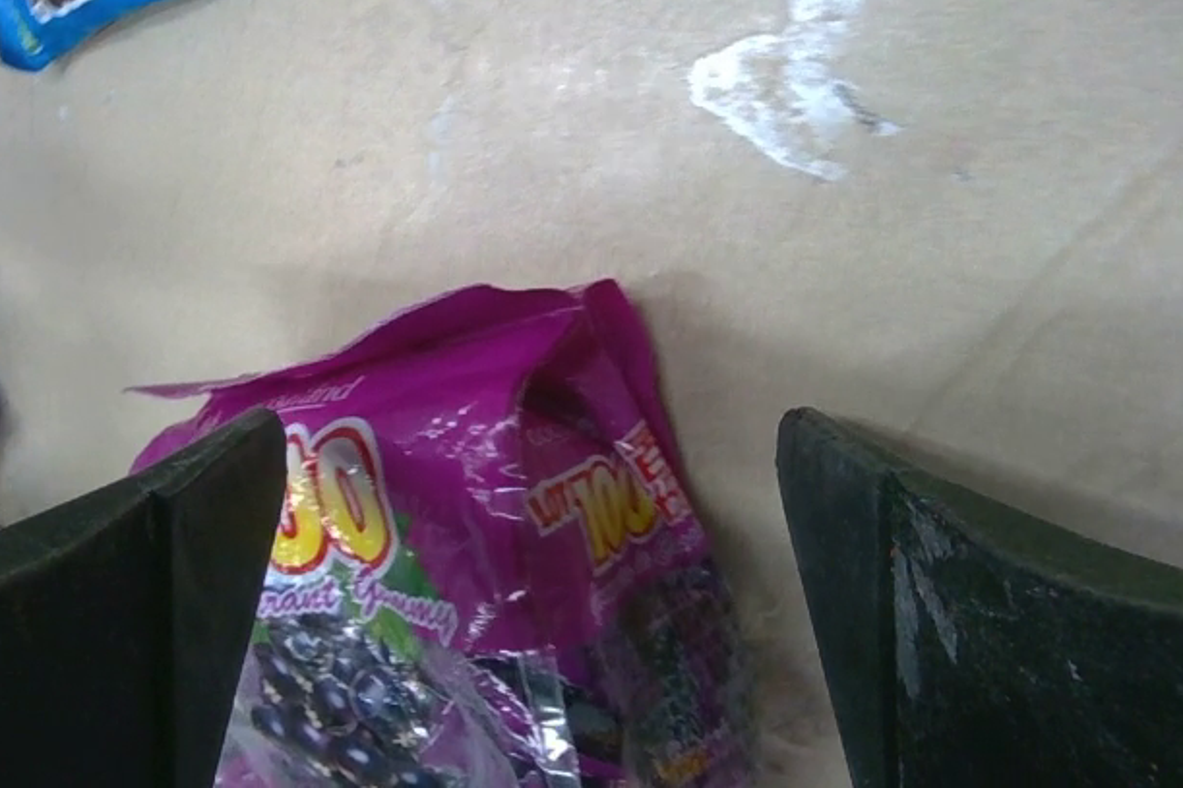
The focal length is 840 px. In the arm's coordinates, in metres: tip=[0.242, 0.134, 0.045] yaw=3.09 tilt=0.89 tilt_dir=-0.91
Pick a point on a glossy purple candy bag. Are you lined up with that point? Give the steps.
Glossy purple candy bag: pixel (498, 641)
Spot straight below the gripper: (531, 422)
Offset right in the picture ≈ 0.010 m (measured parallel to the ground, though from here the point appears left of the landing spot)
Offset up in the picture ≈ -0.030 m
Picture right, in the arm's axes = (cos(yaw), sin(yaw)) = (cos(3.09), sin(3.09)) = (-0.999, 0.052)
Picture up, in the arm's axes = (-sin(yaw), cos(yaw)) = (-0.052, -0.999)
Move = offset right × picture right + offset up × picture up = 0.010 × (-0.999, 0.052) + (-0.030) × (-0.052, -0.999) = (-0.008, 0.030) m
Target = tip + move = (0.242, 0.134) + (-0.008, 0.030) = (0.234, 0.164) m
Length of the move = √((-0.008)² + 0.030²) = 0.031 m
Lined up (within 0.02 m)? 0.031 ≥ 0.02, so no
